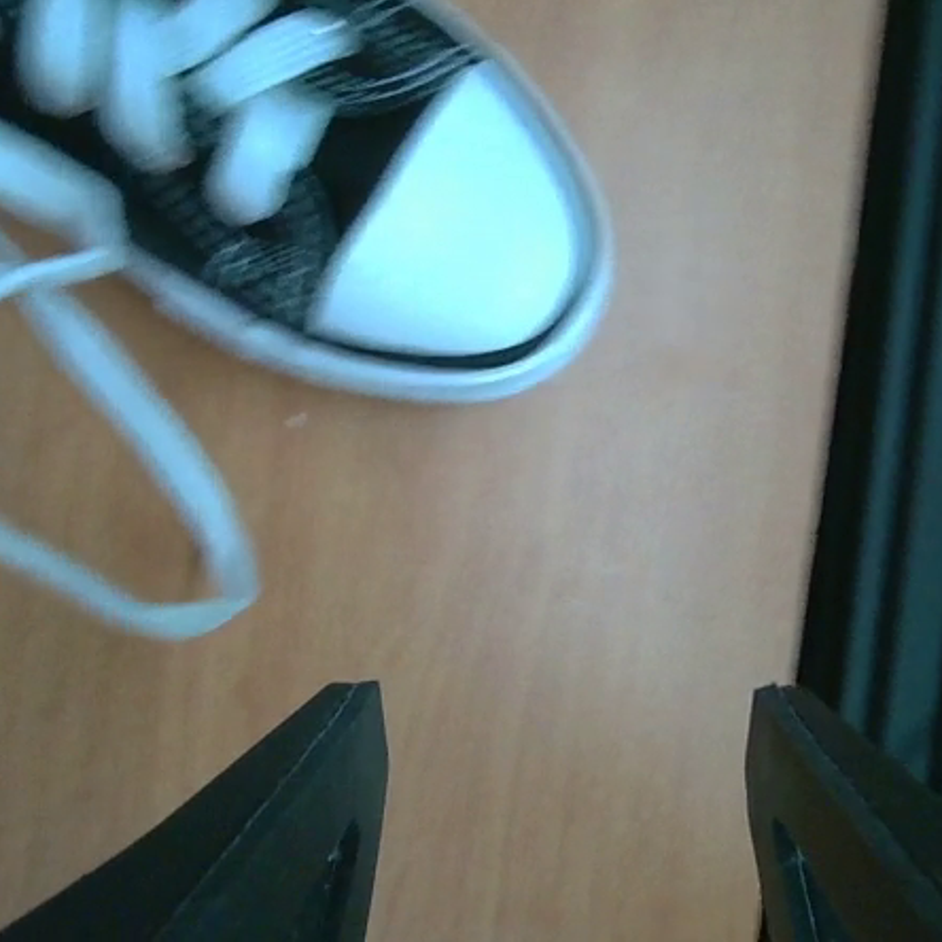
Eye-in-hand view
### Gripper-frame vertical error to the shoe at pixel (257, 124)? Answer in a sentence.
For the arm to point straight at the shoe at pixel (257, 124), its up/down shift in the tool frame is 0.060 metres up.

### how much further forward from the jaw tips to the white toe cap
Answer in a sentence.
To be level with the white toe cap, the gripper must still advance 0.101 metres.

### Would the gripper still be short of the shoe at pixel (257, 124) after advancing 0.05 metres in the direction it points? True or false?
True

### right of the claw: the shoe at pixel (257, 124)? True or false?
False

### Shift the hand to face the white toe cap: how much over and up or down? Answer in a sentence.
Depth aside, aligning with the white toe cap needs a move of 0.023 metres to the left and 0.032 metres up.

